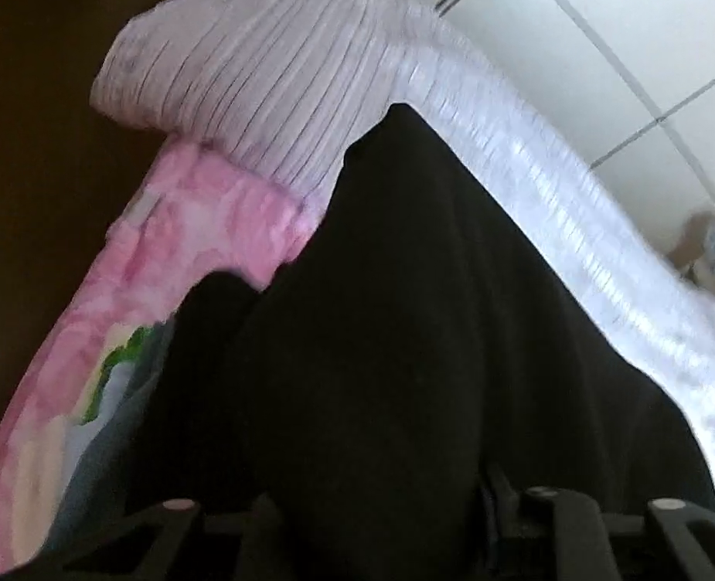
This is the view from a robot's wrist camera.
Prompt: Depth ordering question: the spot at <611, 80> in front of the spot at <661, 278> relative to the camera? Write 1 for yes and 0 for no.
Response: 0

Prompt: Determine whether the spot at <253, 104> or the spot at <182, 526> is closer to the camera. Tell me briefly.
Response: The spot at <182, 526> is nearer the lens.

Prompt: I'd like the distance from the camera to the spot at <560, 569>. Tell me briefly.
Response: Close to 6.9 cm.

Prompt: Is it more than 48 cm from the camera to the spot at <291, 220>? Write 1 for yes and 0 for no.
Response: 1

